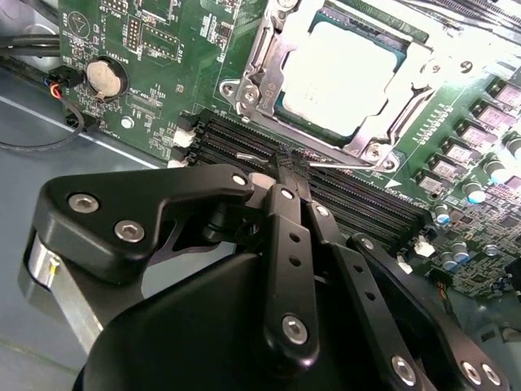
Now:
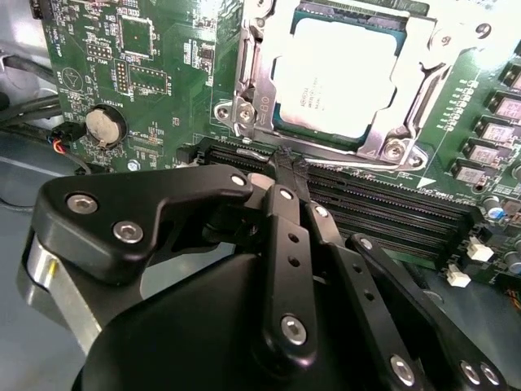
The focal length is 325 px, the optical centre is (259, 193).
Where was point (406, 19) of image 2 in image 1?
[408, 42]
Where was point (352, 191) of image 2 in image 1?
[330, 182]
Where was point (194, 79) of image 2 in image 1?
[206, 52]
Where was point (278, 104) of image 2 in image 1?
[282, 92]
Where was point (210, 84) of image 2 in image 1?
[221, 60]
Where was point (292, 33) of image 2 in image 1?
[309, 32]
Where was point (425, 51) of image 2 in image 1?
[418, 74]
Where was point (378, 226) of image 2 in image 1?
[347, 216]
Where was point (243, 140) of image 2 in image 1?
[242, 119]
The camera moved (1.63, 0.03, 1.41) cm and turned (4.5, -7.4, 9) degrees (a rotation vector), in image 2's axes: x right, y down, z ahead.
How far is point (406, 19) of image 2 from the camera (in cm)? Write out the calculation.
Same point in image 1: (408, 42)
Lens distortion: small
Corrected for the turn = (408, 42) rotated by (-4.5, 7.4, -9) degrees = (430, 38)
Parallax in x = 430 − 406 = 24 px
Pixels from centre = 430 − 259 = 171 px
Depth = (focal length × move right − pixels from centre × move ahead) ÷ parallax = (325 × 1.63 − 171 × 1.41) ÷ 24 = (529.75 − 241.11) ÷ 24 = 288.64 ÷ 24 = 12.0 cm
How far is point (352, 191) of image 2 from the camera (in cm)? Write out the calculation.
Same point in image 1: (330, 182)
Lens distortion: small
Corrected for the turn = (330, 182) rotated by (-4.5, 7.4, -9) degrees = (375, 193)
Parallax in x = 375 − 352 = 23 px
Pixels from centre = 375 − 259 = 116 px
Depth = (focal length × move right − pixels from centre × move ahead) ÷ parallax = (325 × 1.63 − 116 × 1.41) ÷ 23 = (529.75 − 163.56) ÷ 23 = 366.19 ÷ 23 = 15.9 cm
